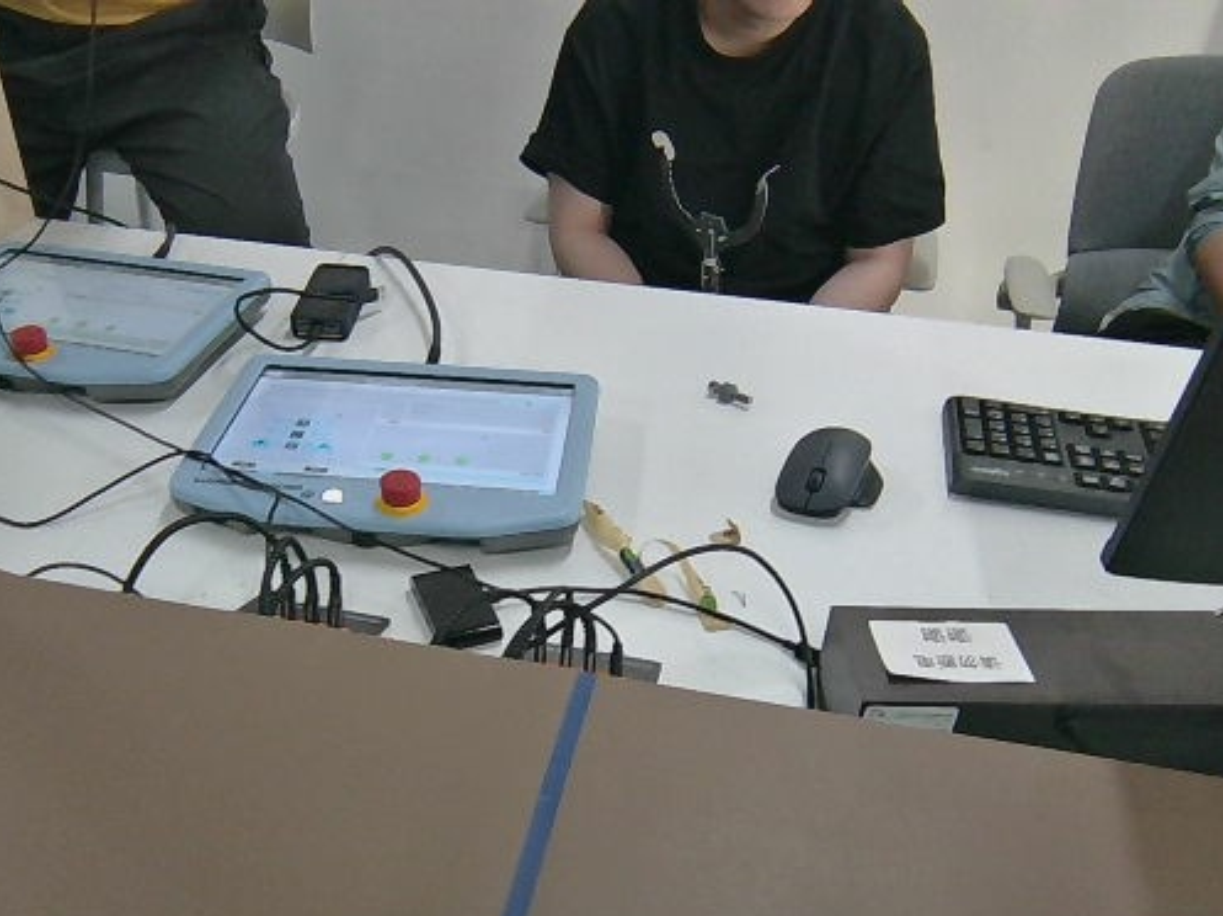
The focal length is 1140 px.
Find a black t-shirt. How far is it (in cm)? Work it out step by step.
Pixel: (830, 104)
Endpoints: (525, 150), (936, 150)
Size in the image = 936 − 525 = 411 px
Real size ≈ 53.3 cm
Depth = focal length × real size ÷ size in the image = 1140 × 53.3 ÷ 411 = 147.8 cm
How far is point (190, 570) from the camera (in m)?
0.786
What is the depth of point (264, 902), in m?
0.453
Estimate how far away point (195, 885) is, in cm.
45.9
